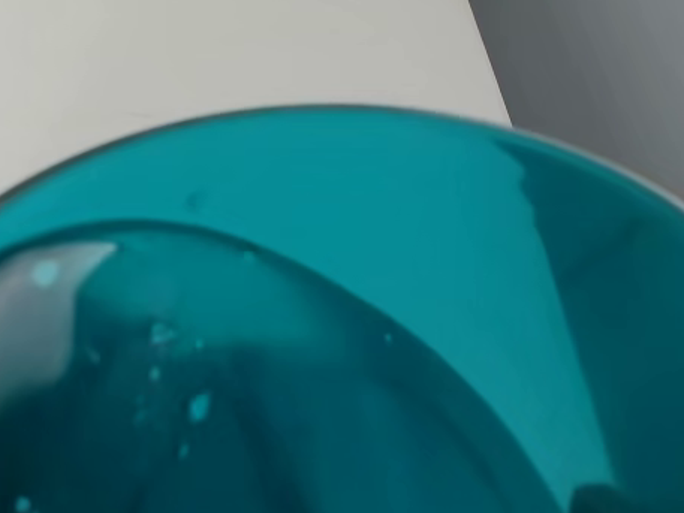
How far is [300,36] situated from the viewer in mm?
399

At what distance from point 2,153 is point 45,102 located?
1.13 inches

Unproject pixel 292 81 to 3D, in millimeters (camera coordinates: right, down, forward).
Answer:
(-21, -72, 379)

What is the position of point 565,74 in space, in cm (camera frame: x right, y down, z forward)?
(14.0, -11.5, 58.7)

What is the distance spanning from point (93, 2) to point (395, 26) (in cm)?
17.8

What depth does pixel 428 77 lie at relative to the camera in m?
0.454

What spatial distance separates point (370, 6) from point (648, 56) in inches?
7.51

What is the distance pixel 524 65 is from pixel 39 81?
0.393m

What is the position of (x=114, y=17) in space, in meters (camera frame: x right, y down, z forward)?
(-0.082, -0.086, 0.328)

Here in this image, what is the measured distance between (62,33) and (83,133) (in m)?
0.040

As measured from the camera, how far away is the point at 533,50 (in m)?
0.605

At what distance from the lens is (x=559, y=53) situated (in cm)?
59.2

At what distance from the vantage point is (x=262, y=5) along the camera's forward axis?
1.285 ft

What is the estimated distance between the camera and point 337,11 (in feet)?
1.406

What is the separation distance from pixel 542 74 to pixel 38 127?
1.300 feet

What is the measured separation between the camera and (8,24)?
29.2cm

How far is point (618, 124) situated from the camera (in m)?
0.558

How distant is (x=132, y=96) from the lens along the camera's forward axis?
12.37 inches
